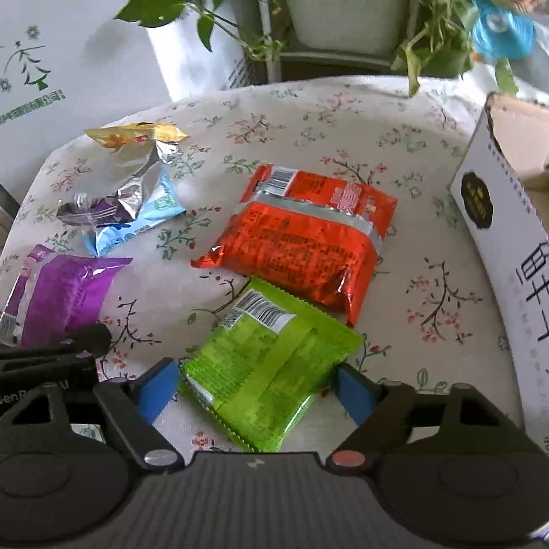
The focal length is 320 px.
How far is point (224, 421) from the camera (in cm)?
14.4
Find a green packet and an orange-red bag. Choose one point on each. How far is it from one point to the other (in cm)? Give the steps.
Green packet: at (261, 369), depth ≈ 15.1 cm
Orange-red bag: at (306, 232), depth ≈ 16.8 cm
Gap across the image ≈ 7.4 cm
Depth gap = 16.8 − 15.1 = 1.7 cm
Distance = √(gap across the image² + depth gap²) = √(7.4² + 1.7²) = 7.6 cm
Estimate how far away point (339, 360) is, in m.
0.148
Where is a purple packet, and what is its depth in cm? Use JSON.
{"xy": [59, 291], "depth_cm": 16.7}
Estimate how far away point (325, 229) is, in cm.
16.7
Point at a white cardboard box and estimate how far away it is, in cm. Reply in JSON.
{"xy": [515, 257], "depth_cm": 13.2}
